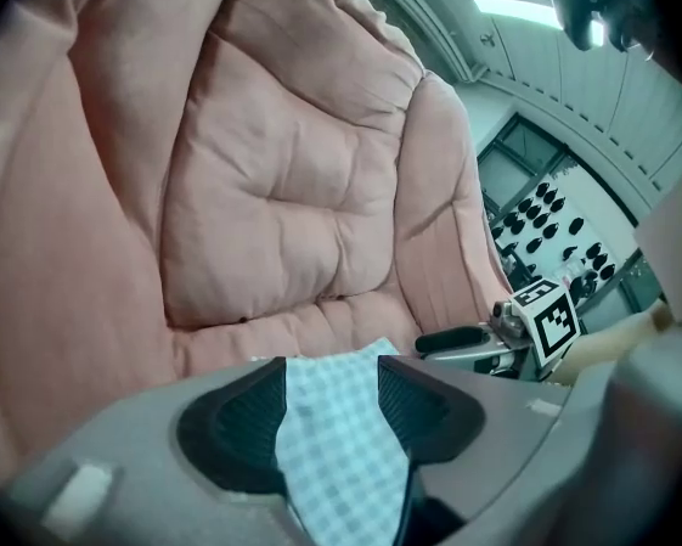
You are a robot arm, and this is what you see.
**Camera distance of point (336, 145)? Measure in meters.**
0.229 meters.

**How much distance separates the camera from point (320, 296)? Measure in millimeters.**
293 millimeters.

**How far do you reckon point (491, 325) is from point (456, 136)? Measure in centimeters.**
35.7 centimeters.

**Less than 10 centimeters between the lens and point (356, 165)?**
Nope.

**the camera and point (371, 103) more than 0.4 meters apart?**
Nope.

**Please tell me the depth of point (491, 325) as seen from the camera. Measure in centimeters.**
21.4 centimeters.

